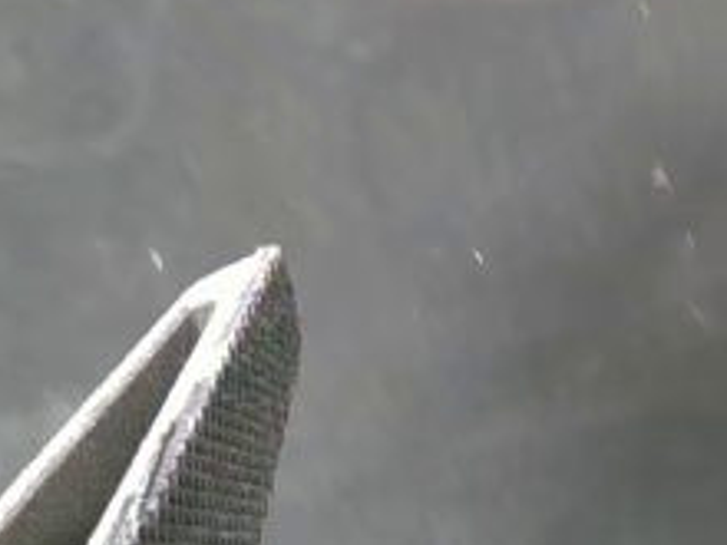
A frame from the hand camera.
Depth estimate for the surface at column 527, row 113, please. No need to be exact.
37 centimeters

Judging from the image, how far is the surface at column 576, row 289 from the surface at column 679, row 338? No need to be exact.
4 centimeters

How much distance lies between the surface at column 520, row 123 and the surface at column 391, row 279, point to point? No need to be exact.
7 centimeters

